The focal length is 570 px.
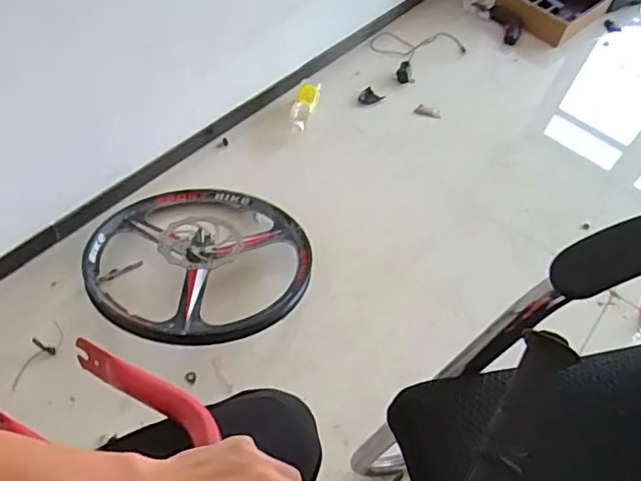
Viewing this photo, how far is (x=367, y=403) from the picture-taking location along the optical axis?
1.006 m

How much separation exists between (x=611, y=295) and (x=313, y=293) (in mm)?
642

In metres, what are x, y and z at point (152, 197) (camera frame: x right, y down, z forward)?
(-0.349, -0.089, 1.189)

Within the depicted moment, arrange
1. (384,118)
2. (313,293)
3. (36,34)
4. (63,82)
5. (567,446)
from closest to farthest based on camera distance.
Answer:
1. (567,446)
2. (36,34)
3. (63,82)
4. (313,293)
5. (384,118)

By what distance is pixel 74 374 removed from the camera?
988mm

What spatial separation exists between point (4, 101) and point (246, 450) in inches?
28.02

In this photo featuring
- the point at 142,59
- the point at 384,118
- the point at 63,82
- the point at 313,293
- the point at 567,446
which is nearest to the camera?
the point at 567,446

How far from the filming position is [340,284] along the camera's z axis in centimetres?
114.9

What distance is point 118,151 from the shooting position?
44.56 inches

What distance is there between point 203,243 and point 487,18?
1.308 meters

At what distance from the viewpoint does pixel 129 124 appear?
1108 millimetres

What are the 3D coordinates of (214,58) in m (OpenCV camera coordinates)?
(-0.232, -0.399, 1.252)

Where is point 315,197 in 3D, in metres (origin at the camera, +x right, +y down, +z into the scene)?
(-0.011, -0.095, 1.270)

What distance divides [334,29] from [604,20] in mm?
1016

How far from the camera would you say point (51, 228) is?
3.611 ft

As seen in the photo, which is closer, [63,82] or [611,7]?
[63,82]

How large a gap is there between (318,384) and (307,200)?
414mm

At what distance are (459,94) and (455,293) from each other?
2.279ft

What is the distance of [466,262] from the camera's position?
3.945ft

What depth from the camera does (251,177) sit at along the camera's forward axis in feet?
4.224

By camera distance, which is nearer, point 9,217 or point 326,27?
point 9,217

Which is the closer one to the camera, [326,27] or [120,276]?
[120,276]

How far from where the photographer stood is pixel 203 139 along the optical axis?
51.72 inches
